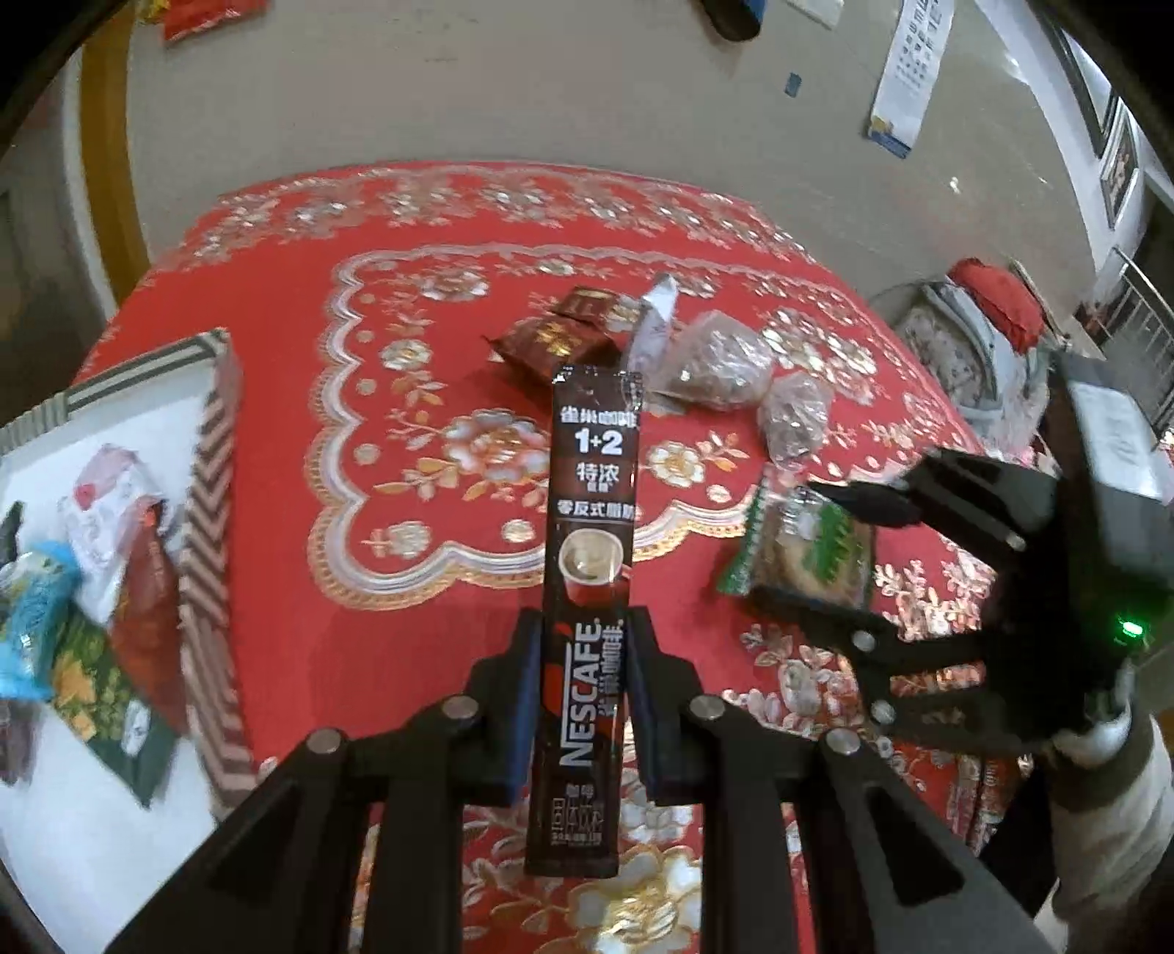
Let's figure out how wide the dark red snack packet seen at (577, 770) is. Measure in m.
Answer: Maybe 0.021 m.
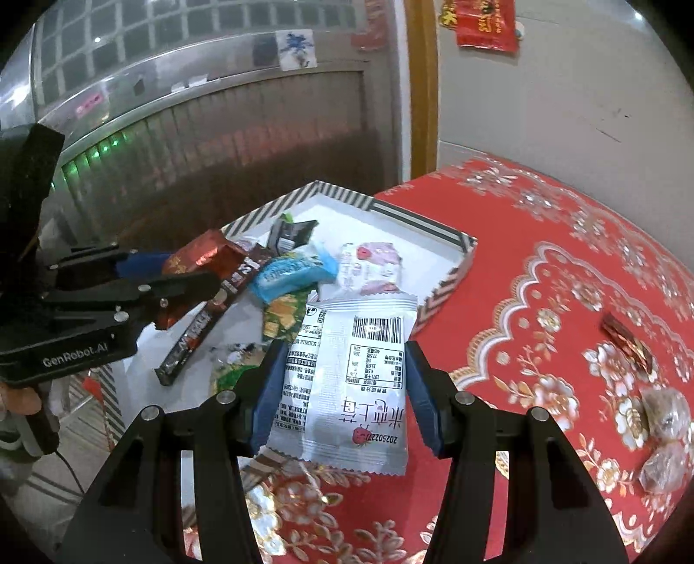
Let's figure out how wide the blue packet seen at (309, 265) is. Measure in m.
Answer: Maybe 0.032 m.
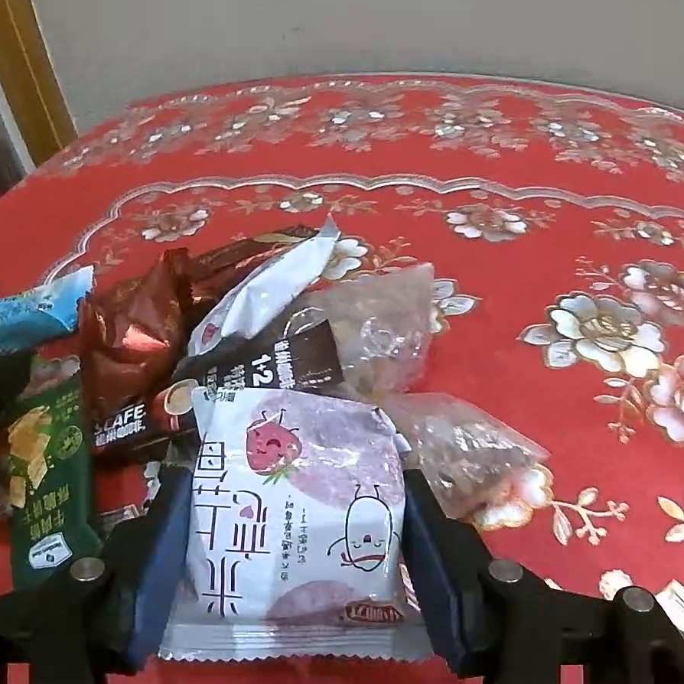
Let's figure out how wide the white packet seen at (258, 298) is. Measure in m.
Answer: Maybe 0.017 m.
